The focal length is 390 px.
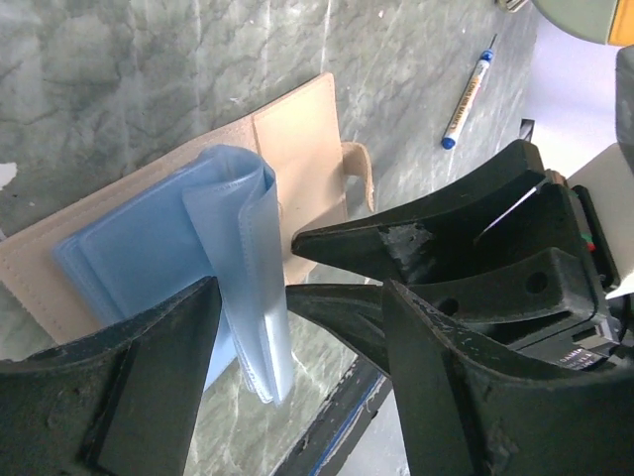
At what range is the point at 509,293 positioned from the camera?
0.434ft

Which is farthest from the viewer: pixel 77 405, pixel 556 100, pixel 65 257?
pixel 556 100

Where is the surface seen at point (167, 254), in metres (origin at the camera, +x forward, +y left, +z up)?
(0.140, 0.054, -0.005)

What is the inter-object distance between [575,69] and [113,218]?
64.8 centimetres

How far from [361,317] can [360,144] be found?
104mm

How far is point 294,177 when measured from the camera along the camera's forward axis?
0.200 meters

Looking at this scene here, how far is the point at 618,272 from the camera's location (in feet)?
0.440

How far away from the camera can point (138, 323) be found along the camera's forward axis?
96mm

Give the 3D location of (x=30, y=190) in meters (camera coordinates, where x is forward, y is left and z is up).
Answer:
(0.111, 0.083, 0.014)

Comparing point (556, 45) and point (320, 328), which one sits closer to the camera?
point (320, 328)

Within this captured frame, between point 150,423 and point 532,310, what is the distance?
0.115 meters

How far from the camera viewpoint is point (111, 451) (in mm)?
72

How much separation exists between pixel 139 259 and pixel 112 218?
17 millimetres

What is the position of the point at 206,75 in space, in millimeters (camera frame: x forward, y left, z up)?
(145, 41, 62)

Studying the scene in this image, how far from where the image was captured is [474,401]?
0.068m

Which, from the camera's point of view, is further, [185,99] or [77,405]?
[185,99]

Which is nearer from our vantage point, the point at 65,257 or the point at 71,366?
the point at 71,366

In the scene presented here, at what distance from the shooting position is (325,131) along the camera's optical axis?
0.210 meters

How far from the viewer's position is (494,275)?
0.457ft

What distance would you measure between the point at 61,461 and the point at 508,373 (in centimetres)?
7.4

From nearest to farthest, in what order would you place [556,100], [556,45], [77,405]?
[77,405] < [556,45] < [556,100]

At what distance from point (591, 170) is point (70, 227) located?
197 mm

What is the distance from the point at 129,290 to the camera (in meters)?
0.133
